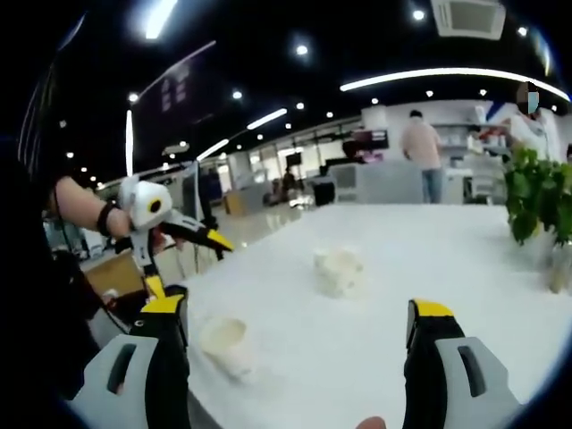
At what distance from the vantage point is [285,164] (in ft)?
17.030

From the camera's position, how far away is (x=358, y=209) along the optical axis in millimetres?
1079

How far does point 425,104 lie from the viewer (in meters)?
3.330

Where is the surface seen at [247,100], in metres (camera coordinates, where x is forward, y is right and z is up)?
(3.598, -1.096, 2.647)

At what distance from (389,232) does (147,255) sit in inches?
28.96

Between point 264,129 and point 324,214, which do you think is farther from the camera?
point 264,129

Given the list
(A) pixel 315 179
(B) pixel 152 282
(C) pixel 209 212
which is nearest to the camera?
(B) pixel 152 282

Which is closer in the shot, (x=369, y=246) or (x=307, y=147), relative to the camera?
(x=369, y=246)

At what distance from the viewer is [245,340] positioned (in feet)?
0.638

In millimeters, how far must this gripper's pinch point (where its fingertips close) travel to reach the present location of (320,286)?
344

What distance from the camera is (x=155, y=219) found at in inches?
9.33

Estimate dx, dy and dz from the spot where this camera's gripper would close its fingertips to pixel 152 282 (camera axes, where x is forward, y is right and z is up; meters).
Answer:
(0.063, -0.204, -0.032)

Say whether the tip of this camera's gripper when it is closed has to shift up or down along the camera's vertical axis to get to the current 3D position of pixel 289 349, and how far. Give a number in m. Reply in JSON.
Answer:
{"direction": "down", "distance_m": 0.174}

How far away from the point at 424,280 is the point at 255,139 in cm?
582.7

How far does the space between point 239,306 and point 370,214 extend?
0.769 m

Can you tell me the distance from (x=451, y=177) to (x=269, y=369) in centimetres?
288.6

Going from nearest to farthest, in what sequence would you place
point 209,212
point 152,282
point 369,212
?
point 152,282 → point 209,212 → point 369,212

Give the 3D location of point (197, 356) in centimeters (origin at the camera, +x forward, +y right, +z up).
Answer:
(25.9, -18.9, -26.8)

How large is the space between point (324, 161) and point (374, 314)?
518.1 cm

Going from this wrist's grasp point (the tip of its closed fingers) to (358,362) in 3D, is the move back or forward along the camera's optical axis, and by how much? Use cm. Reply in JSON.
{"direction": "forward", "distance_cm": 9.1}

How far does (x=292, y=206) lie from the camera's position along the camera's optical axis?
17.618 ft

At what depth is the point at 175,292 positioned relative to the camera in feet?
1.498

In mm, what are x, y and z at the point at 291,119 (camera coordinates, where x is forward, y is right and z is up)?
(5331, -123, 3054)

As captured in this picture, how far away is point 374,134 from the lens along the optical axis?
268.8 centimetres

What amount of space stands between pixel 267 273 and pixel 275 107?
479.7 cm

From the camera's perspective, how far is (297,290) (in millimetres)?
451

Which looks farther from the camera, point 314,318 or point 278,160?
point 278,160
